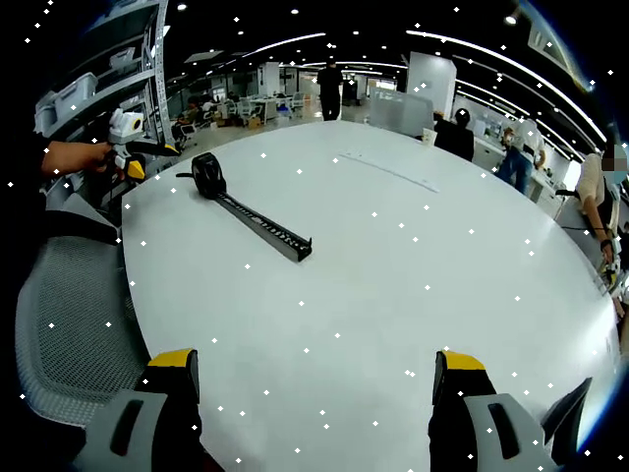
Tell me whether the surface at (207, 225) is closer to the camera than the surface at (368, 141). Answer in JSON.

{"result": true}

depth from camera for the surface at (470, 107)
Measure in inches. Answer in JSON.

{"result_in": 106.1}

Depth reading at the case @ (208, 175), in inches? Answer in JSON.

{"result_in": 13.4}

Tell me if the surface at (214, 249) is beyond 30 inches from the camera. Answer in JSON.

{"result": false}

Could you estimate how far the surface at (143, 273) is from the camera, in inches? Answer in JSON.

{"result_in": 9.1}

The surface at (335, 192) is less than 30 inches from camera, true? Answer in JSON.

{"result": true}

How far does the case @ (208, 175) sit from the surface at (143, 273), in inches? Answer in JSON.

{"result_in": 8.5}

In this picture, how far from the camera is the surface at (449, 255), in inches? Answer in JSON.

{"result_in": 10.7}

